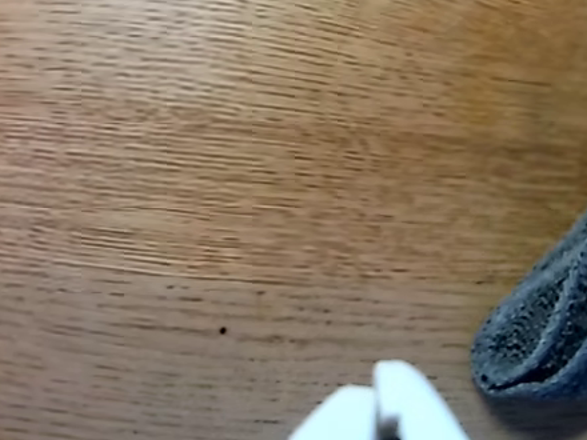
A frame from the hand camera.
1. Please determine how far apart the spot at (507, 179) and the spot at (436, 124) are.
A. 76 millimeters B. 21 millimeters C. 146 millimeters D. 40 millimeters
B
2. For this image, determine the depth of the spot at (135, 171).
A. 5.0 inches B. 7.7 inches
A
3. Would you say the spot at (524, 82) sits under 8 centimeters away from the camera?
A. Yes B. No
B
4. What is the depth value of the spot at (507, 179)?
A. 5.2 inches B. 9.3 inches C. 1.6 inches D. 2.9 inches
A
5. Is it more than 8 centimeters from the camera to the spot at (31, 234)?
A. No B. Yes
B
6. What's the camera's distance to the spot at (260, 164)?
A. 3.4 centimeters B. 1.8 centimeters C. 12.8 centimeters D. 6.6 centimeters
C
